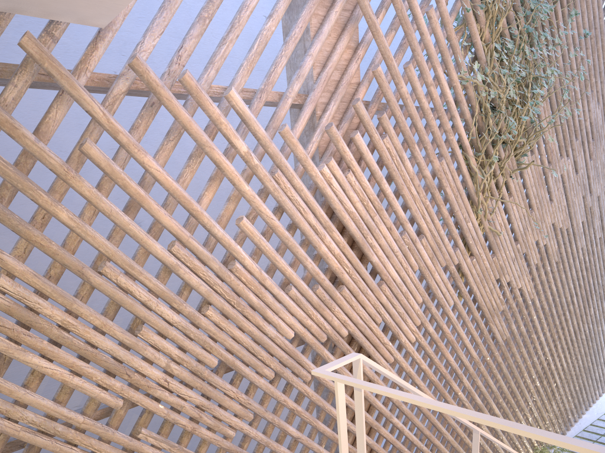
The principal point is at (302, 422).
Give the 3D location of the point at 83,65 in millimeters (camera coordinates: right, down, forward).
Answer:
(-487, -793, 1081)

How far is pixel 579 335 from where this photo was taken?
4076mm

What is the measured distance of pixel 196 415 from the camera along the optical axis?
1440mm

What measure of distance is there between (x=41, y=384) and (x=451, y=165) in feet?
7.61

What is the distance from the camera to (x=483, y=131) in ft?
7.40

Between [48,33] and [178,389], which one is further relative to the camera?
[178,389]

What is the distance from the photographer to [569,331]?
3928 mm

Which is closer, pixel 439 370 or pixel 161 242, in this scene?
pixel 439 370

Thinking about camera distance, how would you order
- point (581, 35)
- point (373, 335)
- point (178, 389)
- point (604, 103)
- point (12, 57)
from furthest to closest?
point (604, 103) > point (581, 35) > point (12, 57) > point (373, 335) > point (178, 389)

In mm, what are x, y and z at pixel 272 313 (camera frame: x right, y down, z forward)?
(-96, -349, 1568)

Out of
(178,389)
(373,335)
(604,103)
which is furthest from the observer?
(604,103)

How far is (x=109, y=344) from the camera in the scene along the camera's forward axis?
1201 millimetres

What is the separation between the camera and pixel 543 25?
2.47m

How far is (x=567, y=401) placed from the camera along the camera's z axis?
4.53 m

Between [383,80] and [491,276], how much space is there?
4.19 ft

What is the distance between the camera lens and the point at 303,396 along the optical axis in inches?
72.9

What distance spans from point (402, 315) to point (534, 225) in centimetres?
145

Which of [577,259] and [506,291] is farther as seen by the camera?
[577,259]

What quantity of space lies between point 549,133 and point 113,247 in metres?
2.76

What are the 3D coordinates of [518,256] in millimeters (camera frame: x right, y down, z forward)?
(1261, -967, 2838)

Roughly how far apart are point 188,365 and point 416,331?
1.21 metres

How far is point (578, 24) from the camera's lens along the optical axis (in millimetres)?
2745

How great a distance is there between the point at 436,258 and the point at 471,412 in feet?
5.68
